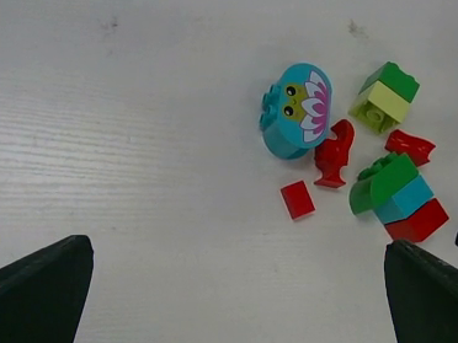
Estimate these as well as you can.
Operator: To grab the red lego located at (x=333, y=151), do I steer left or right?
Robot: right
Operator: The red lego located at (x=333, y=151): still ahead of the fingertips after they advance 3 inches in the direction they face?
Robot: Yes
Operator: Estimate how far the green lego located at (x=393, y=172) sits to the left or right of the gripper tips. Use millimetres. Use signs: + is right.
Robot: +104
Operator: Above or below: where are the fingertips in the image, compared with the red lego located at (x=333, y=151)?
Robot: Below
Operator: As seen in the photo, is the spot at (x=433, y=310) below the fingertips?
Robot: Yes
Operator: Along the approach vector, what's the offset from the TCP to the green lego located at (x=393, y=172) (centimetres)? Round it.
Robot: 15
